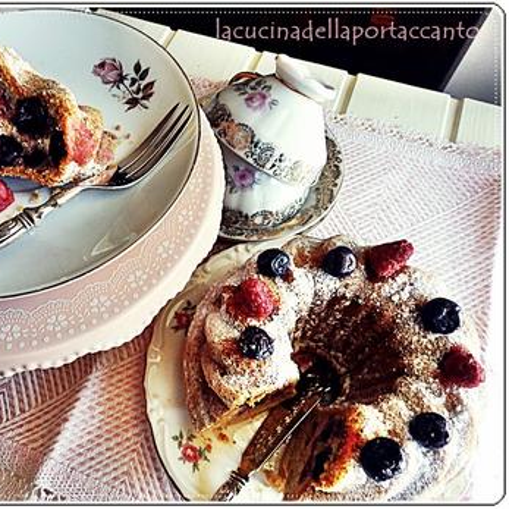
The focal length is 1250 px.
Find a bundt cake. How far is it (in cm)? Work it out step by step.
Location: (365, 360)
Opposite edges: (207, 295), (474, 439)
Apparent span = √((474 - 207)² + (439 - 295)²) = 303 px
Actual span ≈ 15.4 cm
Distance = focal length · actual span / apparent span = 1250 · 15.4 / 303 = 63.5 cm
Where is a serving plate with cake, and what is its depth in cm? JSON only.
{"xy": [43, 144], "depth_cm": 66.4}
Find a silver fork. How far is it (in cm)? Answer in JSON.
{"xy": [5, 235], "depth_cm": 62.3}
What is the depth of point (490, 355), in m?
0.70
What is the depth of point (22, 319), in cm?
62.0
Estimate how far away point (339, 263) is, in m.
0.65
